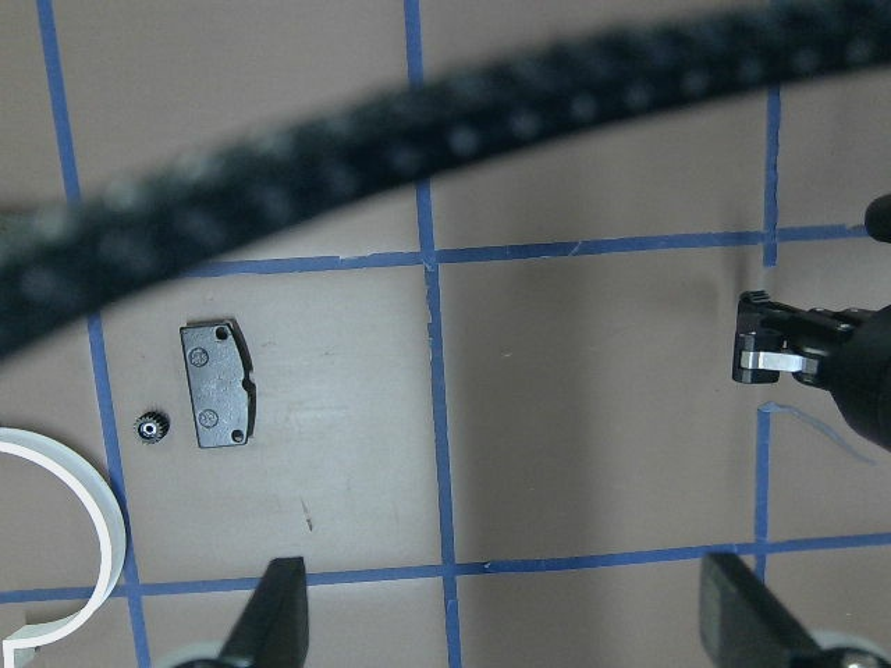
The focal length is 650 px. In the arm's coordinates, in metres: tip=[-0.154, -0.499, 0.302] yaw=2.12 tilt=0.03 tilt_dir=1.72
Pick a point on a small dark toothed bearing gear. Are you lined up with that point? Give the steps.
Small dark toothed bearing gear: pixel (153, 425)
Going straight down, the gripper lands at: (456, 361)
Error right in the picture ≈ -0.218 m
Error up in the picture ≈ -0.040 m
Picture right, in the arm's axes = (cos(yaw), sin(yaw)) = (cos(2.12), sin(2.12)) = (-0.522, 0.853)
Picture up, in the arm's axes = (-sin(yaw), cos(yaw)) = (-0.853, -0.522)
Move = error right * picture right + error up * picture up = -0.218 * (-0.522, 0.853) + (-0.040) * (-0.853, -0.522) = (0.148, -0.165) m
Goal = tip + move = (-0.154, -0.499) + (0.148, -0.165) = (-0.006, -0.664) m
Distance to move = sqrt(0.148^2 + (-0.165)^2) = 0.222 m
Lined up (within 0.02 m)? 0.222 >= 0.02, so no
